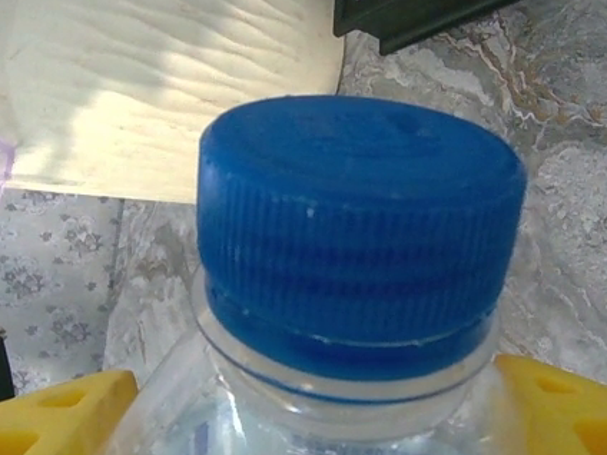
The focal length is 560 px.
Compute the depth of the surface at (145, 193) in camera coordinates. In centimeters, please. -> 39.1 centimeters
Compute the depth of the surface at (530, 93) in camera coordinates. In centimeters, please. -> 27.0 centimeters
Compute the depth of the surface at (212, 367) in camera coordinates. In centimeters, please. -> 8.0 centimeters
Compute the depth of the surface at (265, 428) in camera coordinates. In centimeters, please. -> 7.8 centimeters
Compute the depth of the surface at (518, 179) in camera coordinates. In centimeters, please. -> 7.0 centimeters
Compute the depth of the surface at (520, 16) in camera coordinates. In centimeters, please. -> 27.9 centimeters
